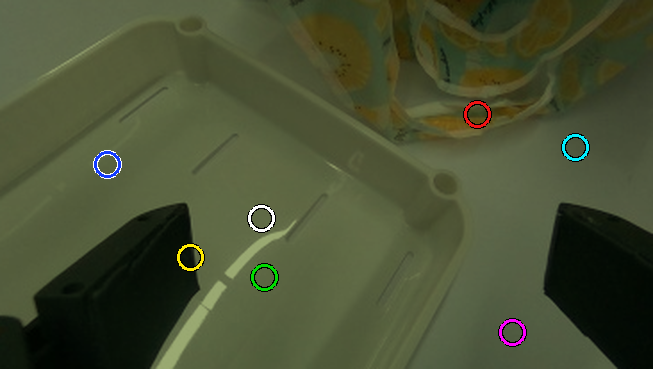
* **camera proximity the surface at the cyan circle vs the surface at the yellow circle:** the surface at the yellow circle
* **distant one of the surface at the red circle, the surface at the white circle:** the surface at the red circle
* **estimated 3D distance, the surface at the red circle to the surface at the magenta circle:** 13 cm
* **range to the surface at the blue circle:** 21 cm
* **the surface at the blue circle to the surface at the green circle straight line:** 10 cm
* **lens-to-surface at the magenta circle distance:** 19 cm
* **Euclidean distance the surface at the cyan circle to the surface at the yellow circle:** 26 cm
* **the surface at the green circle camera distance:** 19 cm
